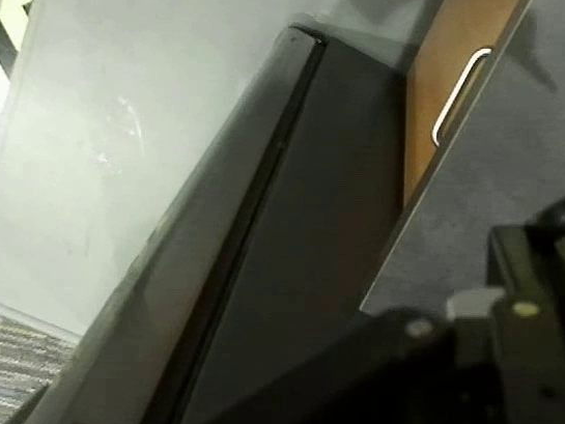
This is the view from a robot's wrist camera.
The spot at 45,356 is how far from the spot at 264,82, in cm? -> ~102.8 cm
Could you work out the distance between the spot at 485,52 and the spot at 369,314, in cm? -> ~24.2 cm
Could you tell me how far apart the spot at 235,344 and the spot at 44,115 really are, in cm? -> ~113.3 cm
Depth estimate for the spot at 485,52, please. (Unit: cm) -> ~61.4 cm
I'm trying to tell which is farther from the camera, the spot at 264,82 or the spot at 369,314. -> the spot at 264,82
